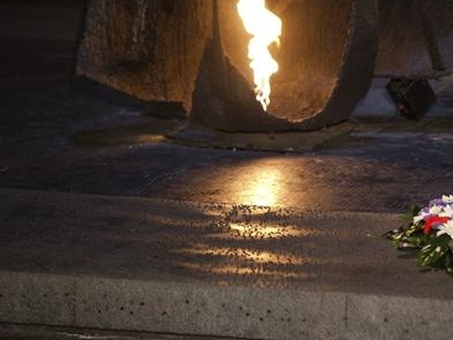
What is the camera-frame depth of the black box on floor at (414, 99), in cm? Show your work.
Edge pixels: (387, 95), (436, 95)
Actual span parallel to the image plane ≈ 22.3 cm
Span in pixels = 436 − 387 = 49 px
Focal length ≈ 3880 px
Depth = focal length × actual span ÷ span in pixels = 3880 × 22.3 ÷ 49 = 1765.8 cm
